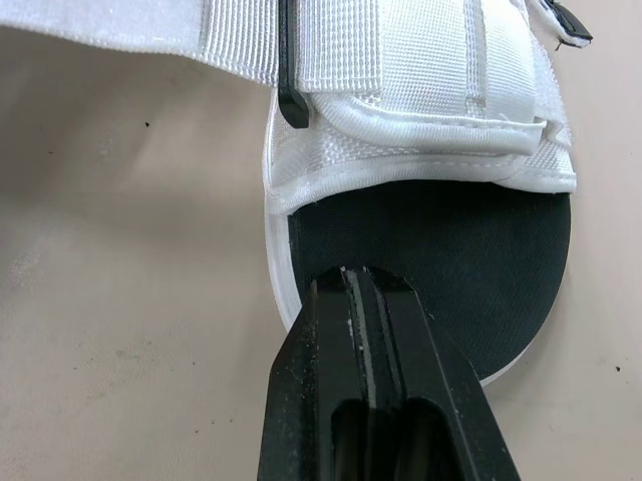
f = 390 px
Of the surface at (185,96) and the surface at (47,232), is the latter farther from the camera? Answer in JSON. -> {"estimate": false}
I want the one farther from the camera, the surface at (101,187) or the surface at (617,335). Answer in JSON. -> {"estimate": "surface at (617,335)"}
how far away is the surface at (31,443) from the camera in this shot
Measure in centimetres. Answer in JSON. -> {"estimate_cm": 9.1}
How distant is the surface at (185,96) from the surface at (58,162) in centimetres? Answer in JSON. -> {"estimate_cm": 4.6}
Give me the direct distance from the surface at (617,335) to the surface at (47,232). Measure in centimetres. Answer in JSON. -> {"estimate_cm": 19.7}
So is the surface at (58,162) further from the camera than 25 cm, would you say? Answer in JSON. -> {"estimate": false}
